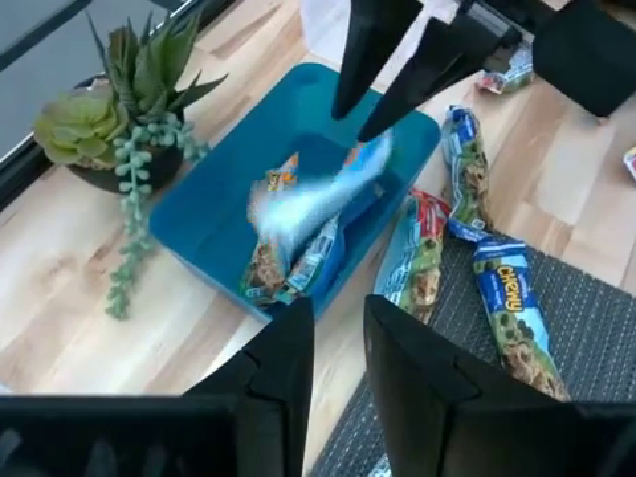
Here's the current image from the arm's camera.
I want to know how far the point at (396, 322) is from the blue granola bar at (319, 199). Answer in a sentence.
As the crow flies, the point at (396, 322) to the blue granola bar at (319, 199) is 21.5 centimeters.
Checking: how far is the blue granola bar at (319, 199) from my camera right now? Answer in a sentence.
The z-distance from the camera to the blue granola bar at (319, 199) is 29.8 centimeters.
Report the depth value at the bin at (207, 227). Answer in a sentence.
In camera coordinates, the bin at (207, 227) has a depth of 33.0 centimeters.
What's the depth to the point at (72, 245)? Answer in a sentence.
In this image, the depth of the point at (72, 245) is roughly 33.4 centimeters.
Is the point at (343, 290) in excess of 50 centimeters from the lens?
no
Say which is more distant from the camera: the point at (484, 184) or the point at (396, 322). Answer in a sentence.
Of the point at (484, 184) and the point at (396, 322), the more remote from the camera is the point at (484, 184).
